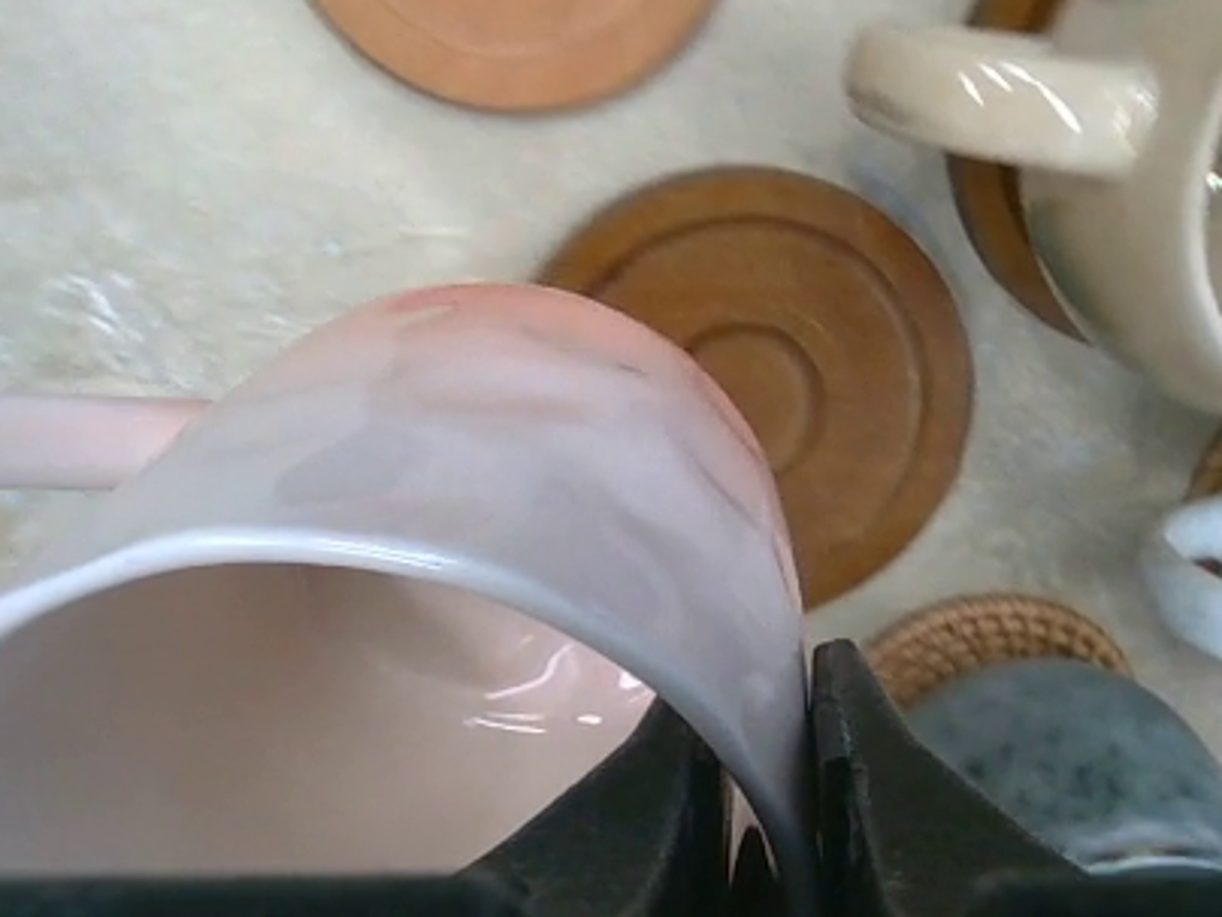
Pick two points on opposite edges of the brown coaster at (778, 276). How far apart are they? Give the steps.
Actual size ≈ 10.0 cm
Edge pixels: (667, 183), (931, 511)
Apparent size = sqrt((931 - 667)^2 + (511 - 183)^2) = 421 px
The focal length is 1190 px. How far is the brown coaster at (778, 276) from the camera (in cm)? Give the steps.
Depth = focal length * actual size / apparent size = 1190 * 10.0 / 421 = 28.3 cm
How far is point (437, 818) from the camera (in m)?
0.173
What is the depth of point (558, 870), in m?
0.078
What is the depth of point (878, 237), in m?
0.262
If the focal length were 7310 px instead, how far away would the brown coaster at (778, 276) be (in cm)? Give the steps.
Depth = focal length * actual size / apparent size = 7310 * 10.0 / 421 = 173.6 cm
